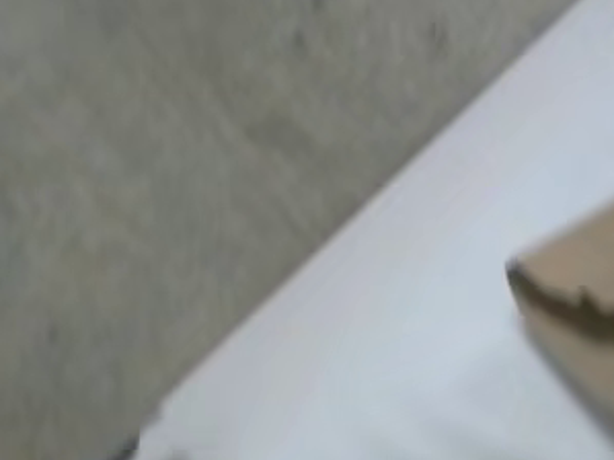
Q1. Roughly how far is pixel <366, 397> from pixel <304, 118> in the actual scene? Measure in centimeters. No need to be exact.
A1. Roughly 31 centimeters in a straight line.

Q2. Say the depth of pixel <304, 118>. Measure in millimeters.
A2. Roughly 703 millimeters from the viewpoint.

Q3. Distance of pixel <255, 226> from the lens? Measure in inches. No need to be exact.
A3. I'd estimate 27 inches.

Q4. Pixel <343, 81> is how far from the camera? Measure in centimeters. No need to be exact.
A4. It's 71 centimeters away.

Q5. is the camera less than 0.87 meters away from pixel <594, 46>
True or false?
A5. true

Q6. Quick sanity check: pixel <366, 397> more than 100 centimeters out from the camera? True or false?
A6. false

